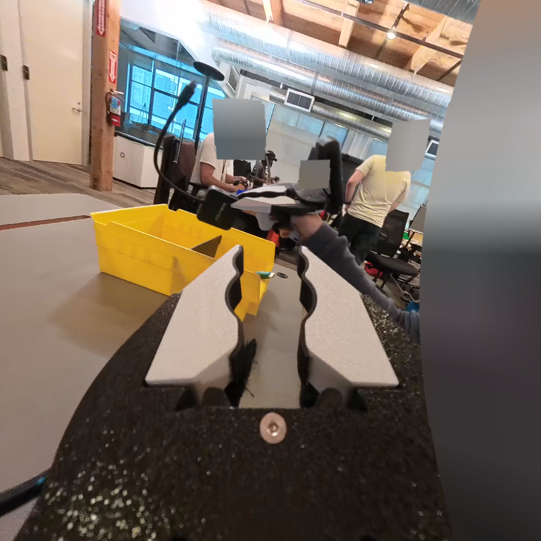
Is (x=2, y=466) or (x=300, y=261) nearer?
(x=300, y=261)

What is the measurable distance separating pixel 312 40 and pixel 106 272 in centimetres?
498.8

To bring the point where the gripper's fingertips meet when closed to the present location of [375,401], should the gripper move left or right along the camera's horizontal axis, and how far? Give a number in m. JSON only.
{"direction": "right", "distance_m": 0.027}

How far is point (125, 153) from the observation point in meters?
3.899

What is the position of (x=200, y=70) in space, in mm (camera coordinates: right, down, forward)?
(-922, -2622, 2977)

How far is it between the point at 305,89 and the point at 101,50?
3.571 m

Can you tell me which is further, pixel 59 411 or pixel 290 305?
pixel 290 305

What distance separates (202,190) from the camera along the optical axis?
2069mm

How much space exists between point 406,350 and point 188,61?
19.270 ft

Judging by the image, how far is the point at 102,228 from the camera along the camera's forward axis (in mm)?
354

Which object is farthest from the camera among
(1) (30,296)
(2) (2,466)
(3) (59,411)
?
(1) (30,296)

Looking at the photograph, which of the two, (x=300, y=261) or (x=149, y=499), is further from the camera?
(x=300, y=261)

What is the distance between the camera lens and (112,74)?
8.999ft

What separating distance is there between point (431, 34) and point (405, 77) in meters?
0.597

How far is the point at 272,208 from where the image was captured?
0.358 m

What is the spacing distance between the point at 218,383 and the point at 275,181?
15.221 ft

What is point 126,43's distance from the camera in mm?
3871

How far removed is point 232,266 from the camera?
111mm

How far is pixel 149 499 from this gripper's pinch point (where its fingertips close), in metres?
0.127

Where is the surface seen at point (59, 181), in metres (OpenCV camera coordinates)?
(-2.769, -1.165, 2.984)

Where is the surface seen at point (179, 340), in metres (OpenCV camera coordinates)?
(-0.030, 0.023, 0.074)

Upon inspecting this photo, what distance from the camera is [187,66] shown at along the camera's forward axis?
13.948 feet

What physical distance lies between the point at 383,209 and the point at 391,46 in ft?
11.868

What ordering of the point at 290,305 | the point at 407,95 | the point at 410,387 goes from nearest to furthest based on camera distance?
the point at 410,387
the point at 290,305
the point at 407,95

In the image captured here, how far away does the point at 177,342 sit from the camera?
73 millimetres

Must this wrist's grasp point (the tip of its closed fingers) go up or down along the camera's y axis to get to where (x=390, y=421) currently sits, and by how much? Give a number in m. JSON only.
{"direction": "down", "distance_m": 0.051}

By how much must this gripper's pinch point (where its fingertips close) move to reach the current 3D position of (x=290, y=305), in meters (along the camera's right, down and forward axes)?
(0.046, 0.093, 0.360)
